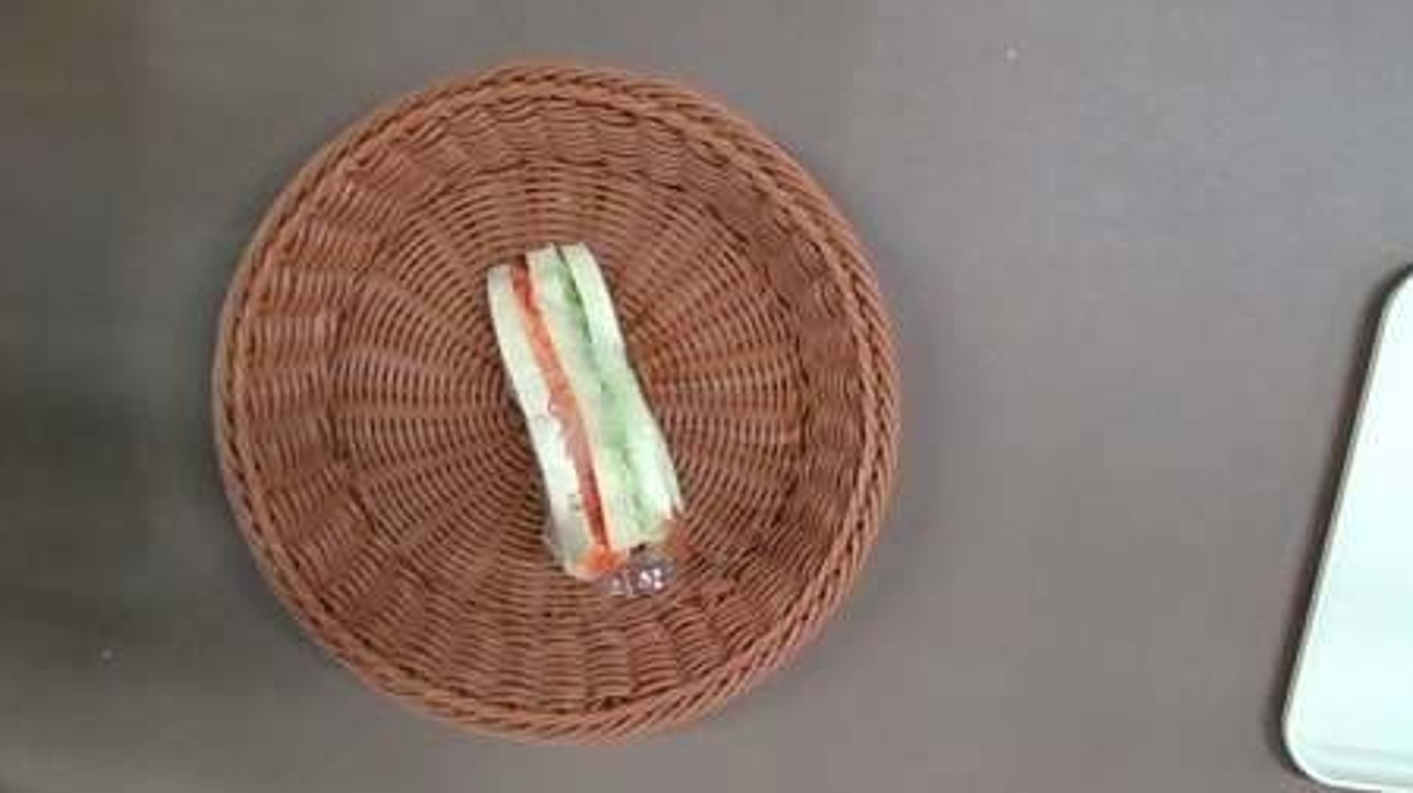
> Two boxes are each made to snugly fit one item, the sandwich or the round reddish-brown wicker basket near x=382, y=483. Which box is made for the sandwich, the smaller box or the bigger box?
The smaller box
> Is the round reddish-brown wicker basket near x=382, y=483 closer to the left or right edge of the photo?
Left
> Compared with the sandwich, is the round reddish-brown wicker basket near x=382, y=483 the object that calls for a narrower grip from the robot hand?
No
